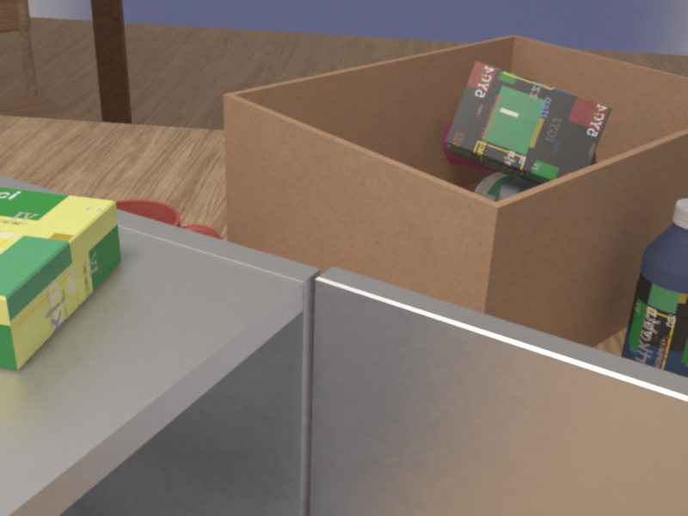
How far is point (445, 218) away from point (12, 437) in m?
0.368

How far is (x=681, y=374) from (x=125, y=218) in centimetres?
45.6

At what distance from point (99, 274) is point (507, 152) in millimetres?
461

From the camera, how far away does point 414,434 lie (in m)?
0.377

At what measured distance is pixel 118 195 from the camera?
0.965 meters

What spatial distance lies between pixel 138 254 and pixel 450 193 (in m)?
0.254

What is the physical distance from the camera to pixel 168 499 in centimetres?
47.6

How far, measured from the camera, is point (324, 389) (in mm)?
395

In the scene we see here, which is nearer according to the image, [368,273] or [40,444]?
[40,444]

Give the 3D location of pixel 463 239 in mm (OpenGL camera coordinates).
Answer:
(80, 12, -580)

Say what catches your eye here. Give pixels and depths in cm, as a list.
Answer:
- box (525, 126): 73.7 cm

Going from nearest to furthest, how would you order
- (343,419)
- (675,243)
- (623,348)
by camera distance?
(343,419) < (675,243) < (623,348)

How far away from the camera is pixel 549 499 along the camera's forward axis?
0.352 m

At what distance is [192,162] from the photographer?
106.1cm

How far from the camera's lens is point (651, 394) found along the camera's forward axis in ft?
1.018

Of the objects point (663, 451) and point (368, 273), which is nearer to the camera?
point (663, 451)

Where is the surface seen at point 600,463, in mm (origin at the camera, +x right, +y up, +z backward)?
(99, -79, -333)

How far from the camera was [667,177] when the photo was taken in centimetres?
70.0
